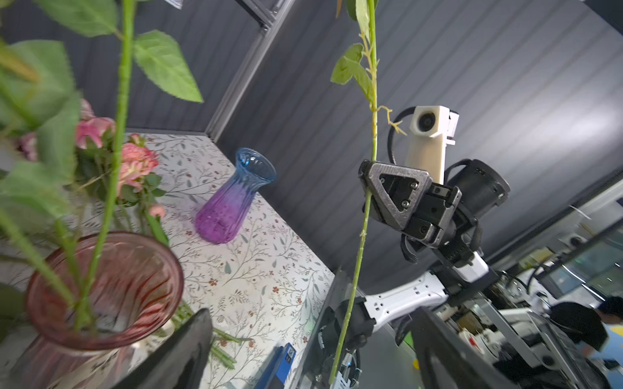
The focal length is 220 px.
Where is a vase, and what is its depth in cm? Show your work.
Location: (221, 215)
Edges: (208, 240), (262, 155)
Span in pixels = √((262 - 208)² + (240 - 155)²) = 101 px
Real span ≈ 22.9 cm
Depth = focal length × real span / span in pixels = 220 × 22.9 / 101 = 49.9 cm
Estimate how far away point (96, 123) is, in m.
0.440
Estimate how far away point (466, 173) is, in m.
0.291
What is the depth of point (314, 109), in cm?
76.6
